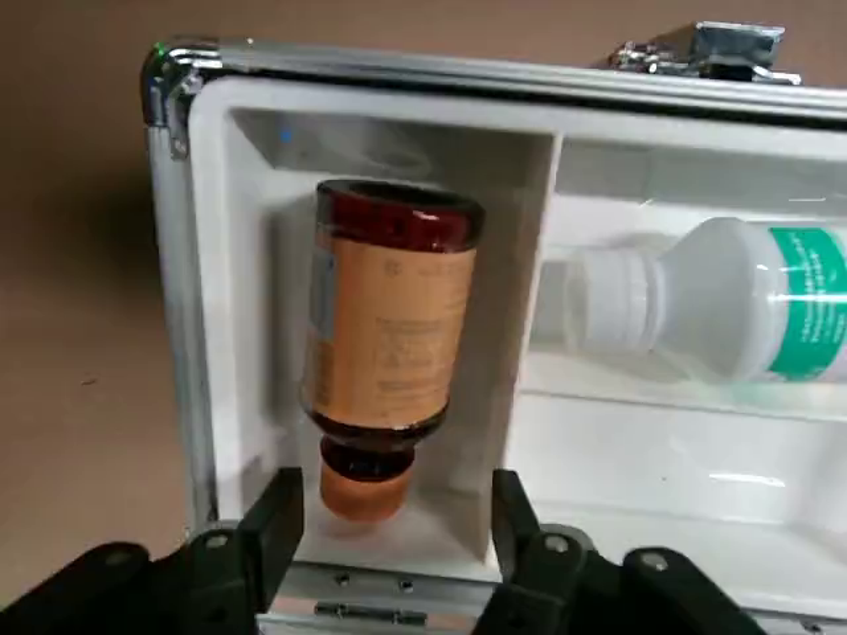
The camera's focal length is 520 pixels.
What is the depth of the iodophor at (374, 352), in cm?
13.8
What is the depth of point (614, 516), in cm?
19.0
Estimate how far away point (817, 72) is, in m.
0.207
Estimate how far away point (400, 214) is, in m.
0.117
